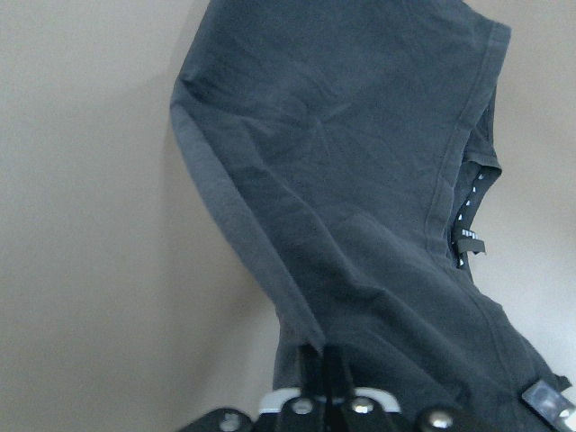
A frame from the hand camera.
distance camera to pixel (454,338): 228 mm
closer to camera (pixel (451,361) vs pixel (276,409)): pixel (276,409)
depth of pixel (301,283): 205 mm
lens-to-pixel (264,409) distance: 109 mm
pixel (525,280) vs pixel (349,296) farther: pixel (525,280)
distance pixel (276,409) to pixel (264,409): 3 mm
